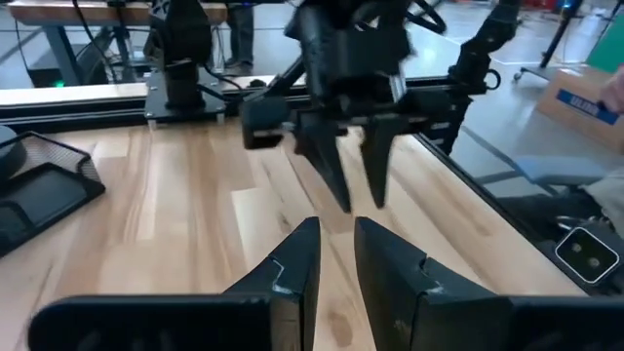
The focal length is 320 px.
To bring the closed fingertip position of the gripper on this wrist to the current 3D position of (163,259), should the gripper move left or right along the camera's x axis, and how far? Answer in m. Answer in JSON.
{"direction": "left", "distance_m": 0.161}

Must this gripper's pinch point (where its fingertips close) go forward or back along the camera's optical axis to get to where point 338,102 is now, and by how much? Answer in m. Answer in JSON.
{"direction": "forward", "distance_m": 0.160}

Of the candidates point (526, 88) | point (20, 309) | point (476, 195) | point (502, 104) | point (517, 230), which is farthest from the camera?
point (526, 88)

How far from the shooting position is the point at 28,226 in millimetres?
318

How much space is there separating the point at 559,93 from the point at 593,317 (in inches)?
135.82

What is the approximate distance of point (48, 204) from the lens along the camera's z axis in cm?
35.6

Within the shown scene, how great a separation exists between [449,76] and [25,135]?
782 millimetres

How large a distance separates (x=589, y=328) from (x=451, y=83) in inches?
30.50

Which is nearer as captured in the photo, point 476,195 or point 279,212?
point 279,212

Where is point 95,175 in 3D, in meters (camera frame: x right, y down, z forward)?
(-0.260, -0.002, 0.372)

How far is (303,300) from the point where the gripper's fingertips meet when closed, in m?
0.053

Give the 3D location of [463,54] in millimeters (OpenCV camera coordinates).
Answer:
(332, -275, 696)

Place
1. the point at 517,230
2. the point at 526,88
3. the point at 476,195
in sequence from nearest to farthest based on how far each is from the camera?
the point at 517,230 < the point at 476,195 < the point at 526,88

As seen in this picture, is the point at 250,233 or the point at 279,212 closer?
the point at 250,233

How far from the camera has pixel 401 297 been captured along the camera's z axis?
0.066 m

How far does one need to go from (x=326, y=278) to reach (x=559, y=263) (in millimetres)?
253

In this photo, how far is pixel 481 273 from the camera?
32.8 cm

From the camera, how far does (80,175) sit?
0.355m

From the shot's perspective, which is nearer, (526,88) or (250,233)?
(250,233)

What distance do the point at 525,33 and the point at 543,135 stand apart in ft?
10.202

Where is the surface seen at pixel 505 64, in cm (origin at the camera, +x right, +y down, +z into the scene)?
(219.2, -129.4, 357.8)

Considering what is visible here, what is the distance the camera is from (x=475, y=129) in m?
2.512

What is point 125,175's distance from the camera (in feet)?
1.358

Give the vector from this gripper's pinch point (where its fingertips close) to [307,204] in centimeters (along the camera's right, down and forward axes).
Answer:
(-1.8, 1.4, 28.5)

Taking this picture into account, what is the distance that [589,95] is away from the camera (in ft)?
8.140

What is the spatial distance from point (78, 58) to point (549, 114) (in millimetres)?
3440

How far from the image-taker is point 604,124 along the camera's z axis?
2.410 meters
